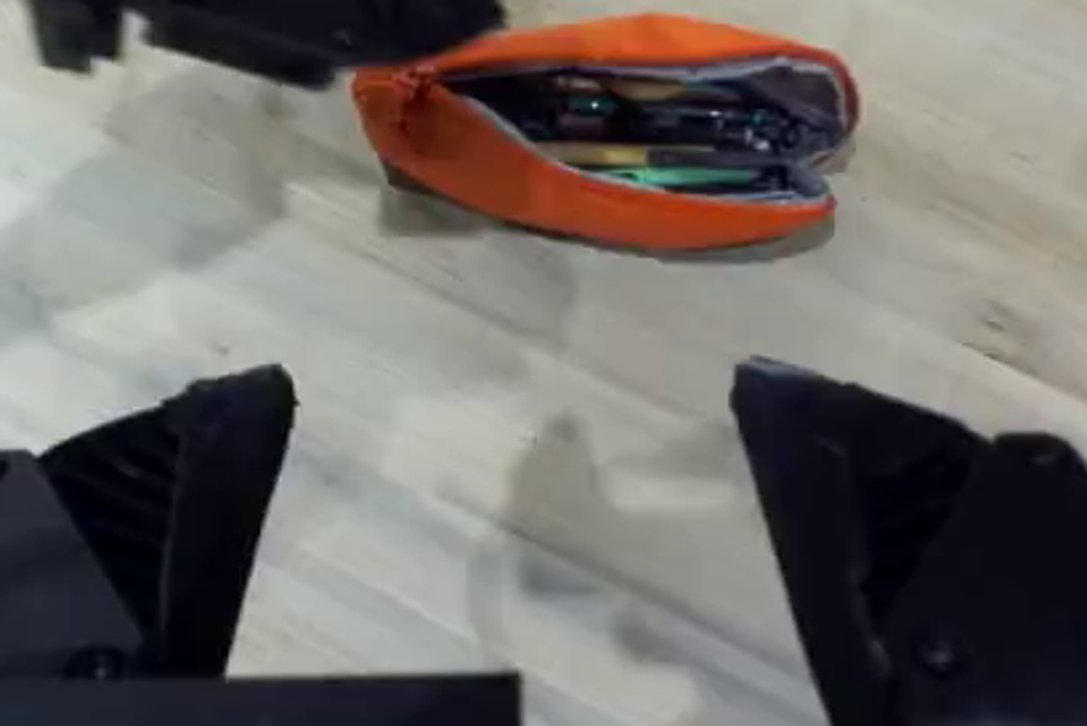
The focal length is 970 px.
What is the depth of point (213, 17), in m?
0.233
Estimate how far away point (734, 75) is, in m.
0.406
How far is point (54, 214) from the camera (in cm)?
52.5
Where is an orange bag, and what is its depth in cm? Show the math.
Pixel: (455, 147)
Edge pixels: (368, 132), (851, 132)
Apparent size = 851 - 368 = 483 px
Actual size ≈ 22.0 cm
Depth = focal length * actual size / apparent size = 970 * 22.0 / 483 = 44.2 cm
